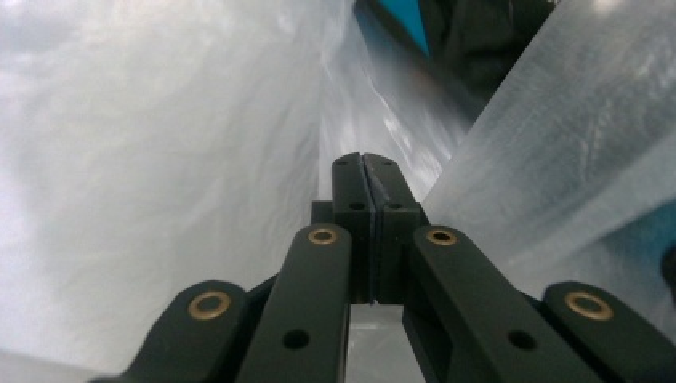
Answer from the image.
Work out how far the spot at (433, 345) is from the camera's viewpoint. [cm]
7.0 centimeters from the camera.

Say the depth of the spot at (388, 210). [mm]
81 millimeters or so.

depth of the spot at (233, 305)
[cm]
That's 6.1 centimeters.

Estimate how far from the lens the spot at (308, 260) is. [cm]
6.9 centimeters or so.

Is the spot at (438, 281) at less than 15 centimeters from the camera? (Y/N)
Y

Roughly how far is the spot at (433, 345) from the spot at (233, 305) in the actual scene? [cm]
They're about 4.0 centimeters apart.

